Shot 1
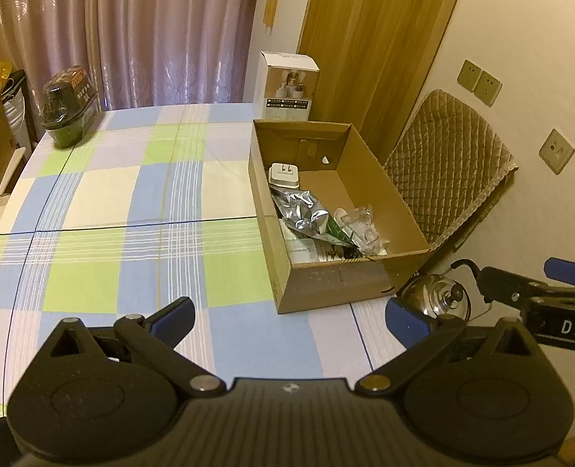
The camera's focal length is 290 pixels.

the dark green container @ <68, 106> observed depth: 50.2 centimetres
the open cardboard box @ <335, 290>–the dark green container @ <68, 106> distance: 71.7 centimetres
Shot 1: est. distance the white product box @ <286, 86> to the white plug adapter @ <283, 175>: 25.3 centimetres
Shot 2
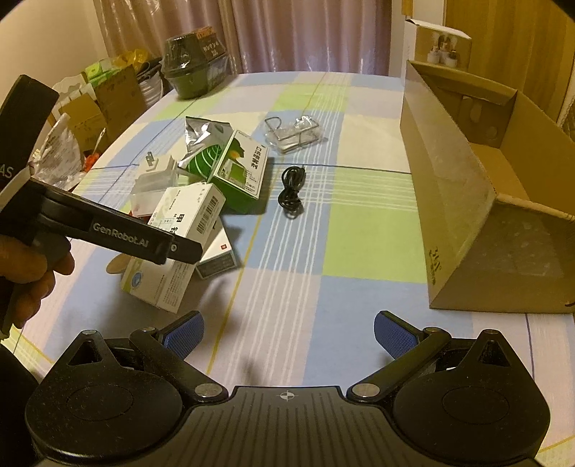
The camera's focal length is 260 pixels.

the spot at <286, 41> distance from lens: 120.9 centimetres
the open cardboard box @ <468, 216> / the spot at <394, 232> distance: 12.3 centimetres
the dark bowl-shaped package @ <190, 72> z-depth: 50.8 centimetres
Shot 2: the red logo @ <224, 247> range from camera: 24.3 centimetres
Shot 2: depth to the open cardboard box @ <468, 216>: 14.8 centimetres
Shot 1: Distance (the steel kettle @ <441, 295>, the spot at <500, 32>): 81.0 centimetres
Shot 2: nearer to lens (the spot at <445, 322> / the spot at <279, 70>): The spot at <445, 322>
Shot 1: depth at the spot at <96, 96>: 61.7 centimetres
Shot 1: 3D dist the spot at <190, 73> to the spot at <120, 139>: 107.1 centimetres
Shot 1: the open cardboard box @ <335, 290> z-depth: 40.1 centimetres
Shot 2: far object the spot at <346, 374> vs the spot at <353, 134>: The spot at <353, 134>
